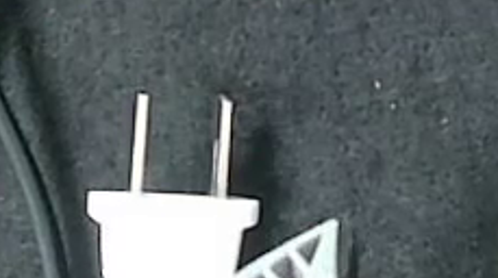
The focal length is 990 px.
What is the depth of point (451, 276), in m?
0.15
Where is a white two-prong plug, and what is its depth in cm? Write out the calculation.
Position in the image: (168, 244)
Edge pixels: (102, 229), (230, 195)
Span in pixels = sqrt((230 - 102)^2 + (229 - 195)^2) = 132 px
True span: about 1.9 cm
Distance = focal length * true span / span in pixels = 990 * 1.9 / 132 = 14.2 cm
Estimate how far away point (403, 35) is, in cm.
15.6
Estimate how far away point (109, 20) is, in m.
0.17
